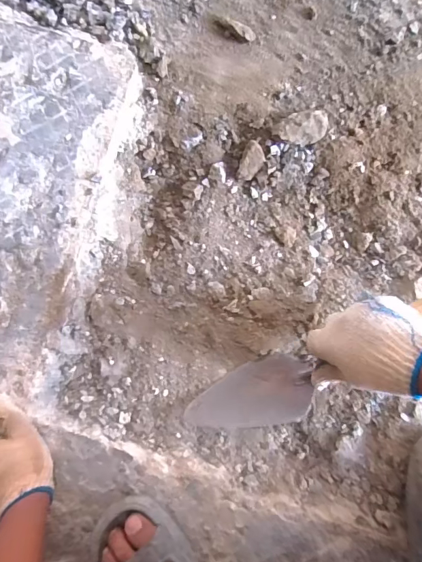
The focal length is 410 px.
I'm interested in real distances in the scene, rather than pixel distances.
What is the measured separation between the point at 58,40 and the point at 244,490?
2.133 feet

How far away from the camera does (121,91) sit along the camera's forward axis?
554 millimetres

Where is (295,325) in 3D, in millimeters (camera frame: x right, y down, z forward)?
(114, 60, 549)

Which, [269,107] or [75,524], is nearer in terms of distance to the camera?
[75,524]

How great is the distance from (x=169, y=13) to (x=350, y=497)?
2.292 feet

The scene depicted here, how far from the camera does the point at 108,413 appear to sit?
1.762 ft

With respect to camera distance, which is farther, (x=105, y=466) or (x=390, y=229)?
(x=390, y=229)

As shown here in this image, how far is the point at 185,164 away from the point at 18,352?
13.53 inches

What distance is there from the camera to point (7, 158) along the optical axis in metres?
0.555

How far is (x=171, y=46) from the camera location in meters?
0.586

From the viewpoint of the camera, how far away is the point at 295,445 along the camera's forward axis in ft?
1.766

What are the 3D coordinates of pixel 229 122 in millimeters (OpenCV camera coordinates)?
(26, -225, 582)

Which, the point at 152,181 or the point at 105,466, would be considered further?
the point at 152,181

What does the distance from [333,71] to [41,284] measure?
0.493 metres

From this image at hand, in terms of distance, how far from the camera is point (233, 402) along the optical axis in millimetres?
528

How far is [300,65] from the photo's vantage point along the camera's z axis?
57.5 cm

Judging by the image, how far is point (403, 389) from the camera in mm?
410

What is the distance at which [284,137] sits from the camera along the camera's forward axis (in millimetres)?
561

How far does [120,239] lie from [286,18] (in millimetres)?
394

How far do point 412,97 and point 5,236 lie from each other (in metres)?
0.586

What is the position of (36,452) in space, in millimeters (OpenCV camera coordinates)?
(-208, 205, 489)
